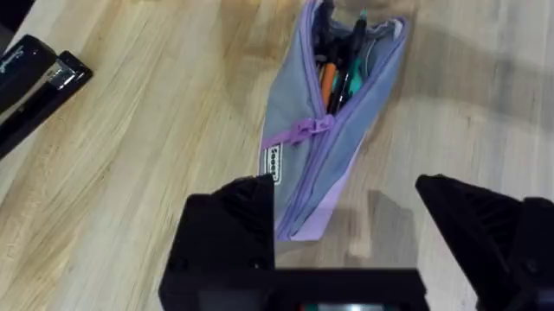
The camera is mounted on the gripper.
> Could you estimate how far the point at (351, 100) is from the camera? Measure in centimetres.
around 25.3 centimetres
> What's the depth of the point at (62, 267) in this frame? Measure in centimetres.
around 30.3 centimetres
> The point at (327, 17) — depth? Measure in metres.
around 0.293 metres
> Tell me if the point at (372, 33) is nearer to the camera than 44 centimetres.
yes
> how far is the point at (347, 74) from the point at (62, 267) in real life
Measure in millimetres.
around 332 millimetres
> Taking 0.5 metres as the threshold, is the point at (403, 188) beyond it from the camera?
no
